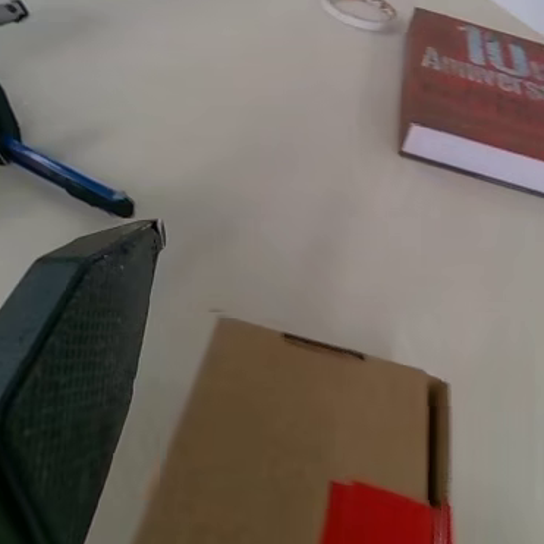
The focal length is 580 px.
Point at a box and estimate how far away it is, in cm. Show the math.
Position in the image: (286, 415)
Opposite edges: (176, 430), (444, 500)
Apparent size = sqrt((444 - 176)^2 + (500 - 430)^2) = 277 px
Physical size: about 9.9 cm
Depth = focal length * physical size / apparent size = 580 * 9.9 / 277 = 20.7 cm
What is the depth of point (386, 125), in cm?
49.7
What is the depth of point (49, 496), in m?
0.061
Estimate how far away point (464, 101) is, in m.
0.498
